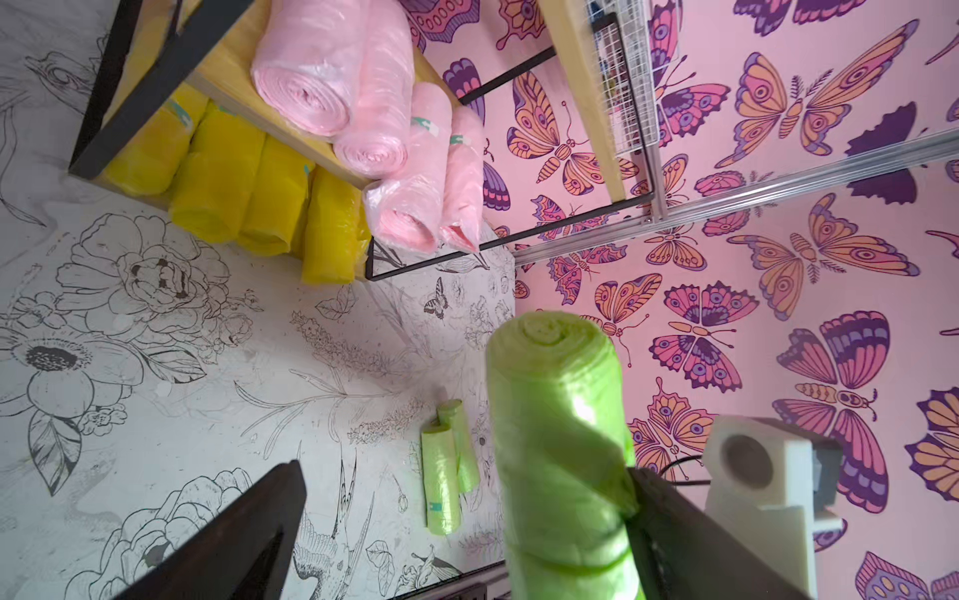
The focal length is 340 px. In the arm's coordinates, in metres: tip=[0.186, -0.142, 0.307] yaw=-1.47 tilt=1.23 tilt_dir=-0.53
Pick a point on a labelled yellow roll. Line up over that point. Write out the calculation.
Labelled yellow roll: at (281, 188)
Spot straight below the gripper: (464, 484)
Gap right in the image ~ 0.047 m, ignoring height (the point only appears left of the landing spot because of the viewpoint)
Gap up in the image ~ 0.231 m
Image right, in the arm's axes = (cos(yaw), sin(yaw)) = (cos(-1.47), sin(-1.47)) = (0.101, -0.995)
Image up, in the arm's axes = (-sin(yaw), cos(yaw)) = (0.995, 0.101)
Move = gap right * image right + gap up * image up = 0.047 * (0.101, -0.995) + 0.231 * (0.995, 0.101) = (0.235, -0.023) m
Target = tip + move = (0.186, -0.142) + (0.235, -0.023) = (0.421, -0.165) m
Distance to move = sqrt(0.235**2 + (-0.023)**2) = 0.236 m
Lined up to begin with (within 0.02 m)? 0.236 >= 0.02, so no
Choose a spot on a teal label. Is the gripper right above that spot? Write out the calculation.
Teal label: at (178, 109)
Spot straight below the gripper: (464, 484)
Gap right in the image ~ -0.044 m
Gap up in the image ~ 0.238 m
Image right, in the arm's axes = (cos(yaw), sin(yaw)) = (cos(-1.47), sin(-1.47)) = (0.101, -0.995)
Image up, in the arm's axes = (-sin(yaw), cos(yaw)) = (0.995, 0.101)
Move = gap right * image right + gap up * image up = -0.044 * (0.101, -0.995) + 0.238 * (0.995, 0.101) = (0.232, 0.068) m
Target = tip + move = (0.186, -0.142) + (0.232, 0.068) = (0.418, -0.074) m
Distance to move = sqrt(0.232**2 + 0.068**2) = 0.242 m
Lined up (within 0.02 m)? 0.242 >= 0.02, so no
